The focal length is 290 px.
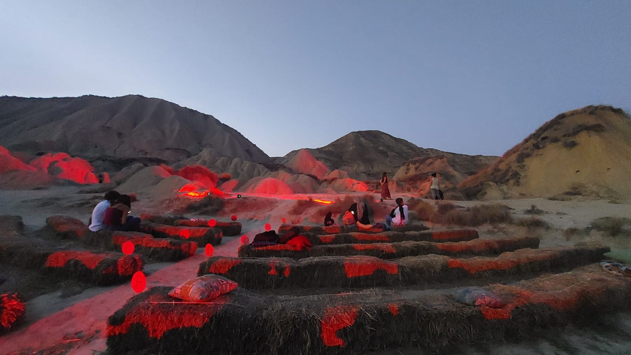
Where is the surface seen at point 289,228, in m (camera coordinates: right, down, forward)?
(-0.85, 1.66, 9.29)

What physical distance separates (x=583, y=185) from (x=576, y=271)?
12771mm

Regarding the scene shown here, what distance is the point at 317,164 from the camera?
4212 centimetres

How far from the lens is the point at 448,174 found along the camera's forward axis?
107 feet

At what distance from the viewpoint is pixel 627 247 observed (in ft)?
24.2

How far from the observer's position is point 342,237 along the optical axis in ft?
24.8

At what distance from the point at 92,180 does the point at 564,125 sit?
4053 centimetres

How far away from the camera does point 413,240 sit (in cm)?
756

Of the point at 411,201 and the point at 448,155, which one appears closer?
the point at 411,201

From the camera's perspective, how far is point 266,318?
3.06 m

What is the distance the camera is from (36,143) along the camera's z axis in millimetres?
46938

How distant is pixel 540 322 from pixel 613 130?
19.6 metres

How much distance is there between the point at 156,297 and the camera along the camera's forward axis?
3.29 metres

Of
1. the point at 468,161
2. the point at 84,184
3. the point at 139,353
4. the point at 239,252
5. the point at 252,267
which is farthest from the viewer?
the point at 468,161

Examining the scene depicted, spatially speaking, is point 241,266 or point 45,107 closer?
point 241,266

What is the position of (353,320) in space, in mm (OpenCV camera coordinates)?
(408, 1532, 3084)

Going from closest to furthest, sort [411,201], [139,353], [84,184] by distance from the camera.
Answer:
[139,353], [411,201], [84,184]

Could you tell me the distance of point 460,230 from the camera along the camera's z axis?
8.52m

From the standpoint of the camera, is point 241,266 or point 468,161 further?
point 468,161

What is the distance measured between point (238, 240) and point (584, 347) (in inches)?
323

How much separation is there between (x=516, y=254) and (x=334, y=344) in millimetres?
4966

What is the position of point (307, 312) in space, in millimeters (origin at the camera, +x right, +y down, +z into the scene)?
(-84, 1470, 3141)

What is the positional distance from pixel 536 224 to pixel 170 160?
2279 inches
